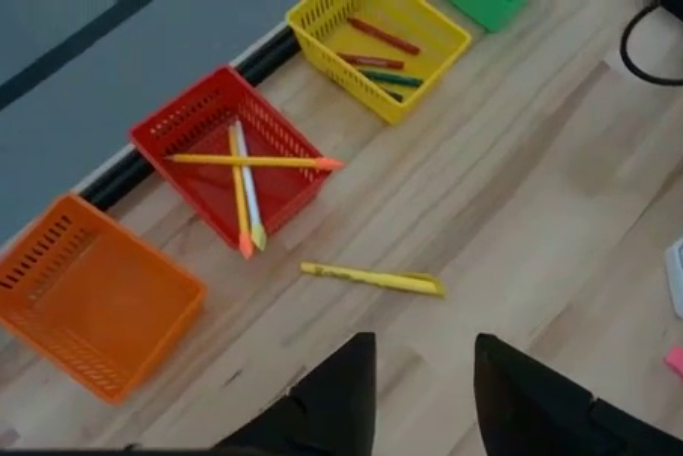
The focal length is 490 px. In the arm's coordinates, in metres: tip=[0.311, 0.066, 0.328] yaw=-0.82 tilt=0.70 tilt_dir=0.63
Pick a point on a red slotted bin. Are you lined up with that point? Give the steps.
Red slotted bin: pixel (187, 129)
Where the gripper would land if it went straight down: (362, 430)
Error right in the picture ≈ -0.172 m
Error up in the picture ≈ 0.273 m
Picture right, in the arm's axes = (cos(yaw), sin(yaw)) = (cos(-0.82), sin(-0.82)) = (0.682, -0.731)
Picture up, in the arm's axes = (-sin(yaw), cos(yaw)) = (0.731, 0.682)
Move = error right * picture right + error up * picture up = -0.172 * (0.682, -0.731) + 0.273 * (0.731, 0.682) = (0.082, 0.312) m
Target = tip + move = (0.311, 0.066) + (0.082, 0.312) = (0.393, 0.378) m
Length of the move = sqrt(0.082^2 + 0.312^2) = 0.323 m
Lined up (within 0.02 m)? 0.323 >= 0.02, so no
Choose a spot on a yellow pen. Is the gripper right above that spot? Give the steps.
Yellow pen: pixel (421, 284)
Where the gripper would land if it went straight down: (362, 430)
Error right in the picture ≈ 0.053 m
Error up in the picture ≈ 0.128 m
Picture right, in the arm's axes = (cos(yaw), sin(yaw)) = (cos(-0.82), sin(-0.82)) = (0.682, -0.731)
Picture up, in the arm's axes = (-sin(yaw), cos(yaw)) = (0.731, 0.682)
Move = error right * picture right + error up * picture up = 0.053 * (0.682, -0.731) + 0.128 * (0.731, 0.682) = (0.130, 0.049) m
Target = tip + move = (0.311, 0.066) + (0.130, 0.049) = (0.441, 0.115) m
Length of the move = sqrt(0.130^2 + 0.049^2) = 0.139 m
Lined up (within 0.02 m)? 0.139 >= 0.02, so no
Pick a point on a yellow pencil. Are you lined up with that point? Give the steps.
Yellow pencil: pixel (320, 163)
Where the gripper would land if it went straight down: (362, 430)
Error right in the picture ≈ -0.042 m
Error up in the picture ≈ 0.214 m
Picture right, in the arm's axes = (cos(yaw), sin(yaw)) = (cos(-0.82), sin(-0.82)) = (0.682, -0.731)
Picture up, in the arm's axes = (-sin(yaw), cos(yaw)) = (0.731, 0.682)
Move = error right * picture right + error up * picture up = -0.042 * (0.682, -0.731) + 0.214 * (0.731, 0.682) = (0.128, 0.177) m
Target = tip + move = (0.311, 0.066) + (0.128, 0.177) = (0.439, 0.243) m
Length of the move = sqrt(0.128^2 + 0.177^2) = 0.218 m
Lined up (within 0.02 m)? 0.218 >= 0.02, so no
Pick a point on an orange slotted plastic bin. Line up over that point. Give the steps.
Orange slotted plastic bin: pixel (86, 293)
Where the gripper would land if it went straight down: (362, 430)
Error right in the picture ≈ -0.250 m
Error up in the picture ≈ 0.117 m
Picture right, in the arm's axes = (cos(yaw), sin(yaw)) = (cos(-0.82), sin(-0.82)) = (0.682, -0.731)
Picture up, in the arm's axes = (-sin(yaw), cos(yaw)) = (0.731, 0.682)
Move = error right * picture right + error up * picture up = -0.250 * (0.682, -0.731) + 0.117 * (0.731, 0.682) = (-0.085, 0.263) m
Target = tip + move = (0.311, 0.066) + (-0.085, 0.263) = (0.226, 0.329) m
Length of the move = sqrt((-0.085)^2 + 0.263^2) = 0.276 m
Already lined up (within 0.02 m)? 0.276 >= 0.02, so no
